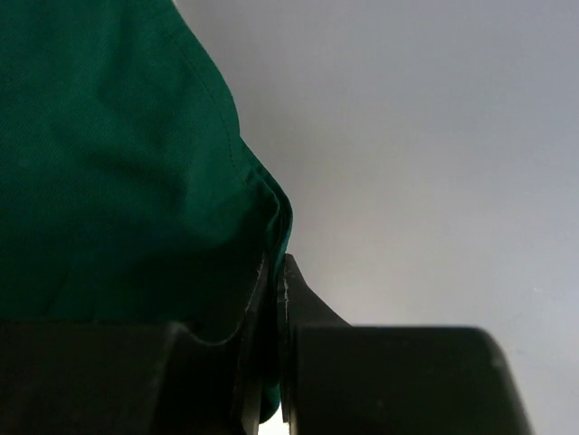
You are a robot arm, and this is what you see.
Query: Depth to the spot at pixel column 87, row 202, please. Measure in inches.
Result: 5.2 inches
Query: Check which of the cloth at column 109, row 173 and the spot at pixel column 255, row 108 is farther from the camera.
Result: the spot at pixel column 255, row 108
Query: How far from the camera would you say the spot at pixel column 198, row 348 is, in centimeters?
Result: 4.1 centimeters
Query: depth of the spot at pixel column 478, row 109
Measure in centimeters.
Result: 13.9 centimeters
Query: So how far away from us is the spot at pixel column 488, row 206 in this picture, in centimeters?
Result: 15.9 centimeters
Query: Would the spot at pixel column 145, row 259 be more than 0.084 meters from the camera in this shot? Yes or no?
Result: yes
